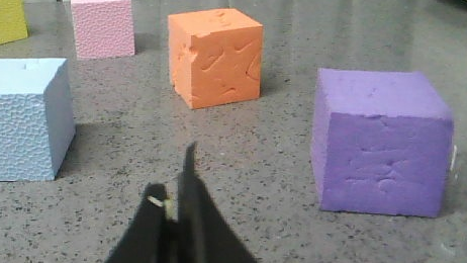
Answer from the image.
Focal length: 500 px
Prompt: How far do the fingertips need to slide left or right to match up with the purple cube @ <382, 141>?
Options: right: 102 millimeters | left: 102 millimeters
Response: right: 102 millimeters

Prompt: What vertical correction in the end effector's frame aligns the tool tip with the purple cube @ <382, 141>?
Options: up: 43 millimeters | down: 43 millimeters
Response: down: 43 millimeters

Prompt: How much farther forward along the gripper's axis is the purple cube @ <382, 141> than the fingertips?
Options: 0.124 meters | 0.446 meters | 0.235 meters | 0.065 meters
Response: 0.124 meters

